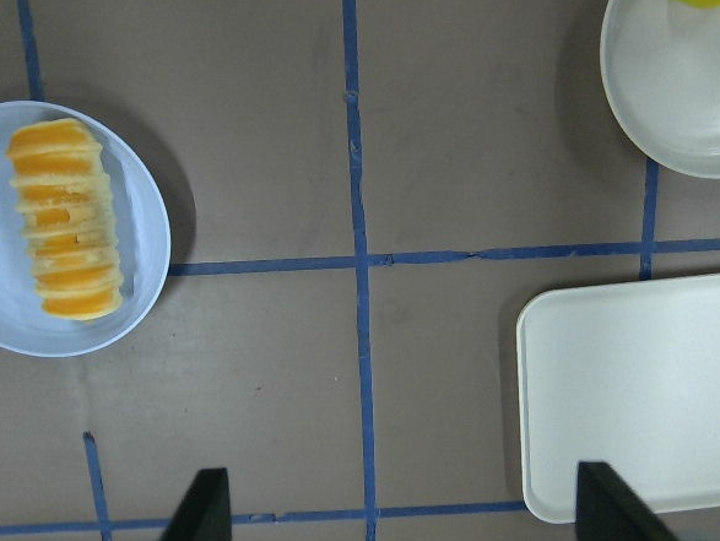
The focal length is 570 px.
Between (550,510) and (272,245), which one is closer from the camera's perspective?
(272,245)

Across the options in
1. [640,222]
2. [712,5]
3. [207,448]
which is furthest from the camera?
[207,448]

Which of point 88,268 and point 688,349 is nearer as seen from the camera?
point 88,268

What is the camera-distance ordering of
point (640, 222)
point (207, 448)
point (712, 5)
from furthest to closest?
point (207, 448) → point (640, 222) → point (712, 5)

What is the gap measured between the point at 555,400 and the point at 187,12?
1.431ft

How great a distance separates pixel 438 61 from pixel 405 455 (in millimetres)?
335

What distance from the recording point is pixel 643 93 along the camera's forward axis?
439mm

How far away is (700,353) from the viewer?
0.493 meters

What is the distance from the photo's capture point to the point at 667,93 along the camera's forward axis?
1.447 ft

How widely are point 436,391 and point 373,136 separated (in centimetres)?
22.4

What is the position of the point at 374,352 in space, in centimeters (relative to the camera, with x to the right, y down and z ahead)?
(1.3, 7.1, 49.0)

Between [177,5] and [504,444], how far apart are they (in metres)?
0.452

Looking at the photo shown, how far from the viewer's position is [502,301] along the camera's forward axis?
1.580 ft

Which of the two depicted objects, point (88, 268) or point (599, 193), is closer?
point (88, 268)

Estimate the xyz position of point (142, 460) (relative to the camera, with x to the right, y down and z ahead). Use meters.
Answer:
(-0.194, 0.170, 0.509)

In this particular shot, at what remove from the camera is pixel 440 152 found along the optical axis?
45.3cm

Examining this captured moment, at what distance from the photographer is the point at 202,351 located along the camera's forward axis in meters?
0.488

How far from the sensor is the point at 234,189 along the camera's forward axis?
1.503ft

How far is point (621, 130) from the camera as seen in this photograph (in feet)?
1.485

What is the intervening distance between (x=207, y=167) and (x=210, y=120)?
0.036 metres

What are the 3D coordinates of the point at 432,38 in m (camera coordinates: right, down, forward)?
(0.055, -0.176, 0.434)

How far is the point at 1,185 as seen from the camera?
17.87 inches

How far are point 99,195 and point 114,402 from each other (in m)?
0.185
